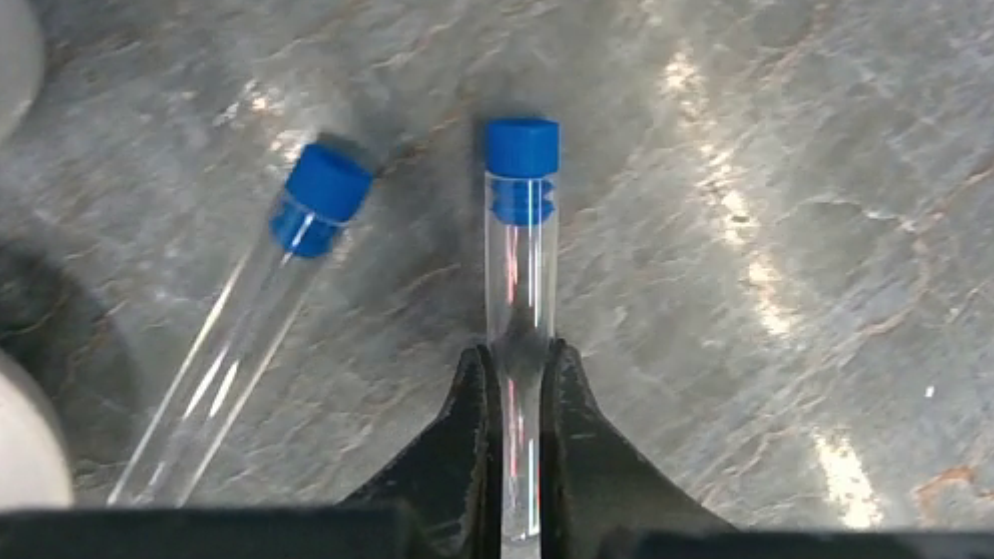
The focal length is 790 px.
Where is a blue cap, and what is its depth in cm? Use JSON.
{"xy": [522, 147], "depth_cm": 13.0}
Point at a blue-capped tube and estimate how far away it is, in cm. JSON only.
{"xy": [327, 187], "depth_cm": 13.0}
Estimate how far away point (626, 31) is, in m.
0.136
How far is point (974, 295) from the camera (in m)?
0.159
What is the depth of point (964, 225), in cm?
15.4
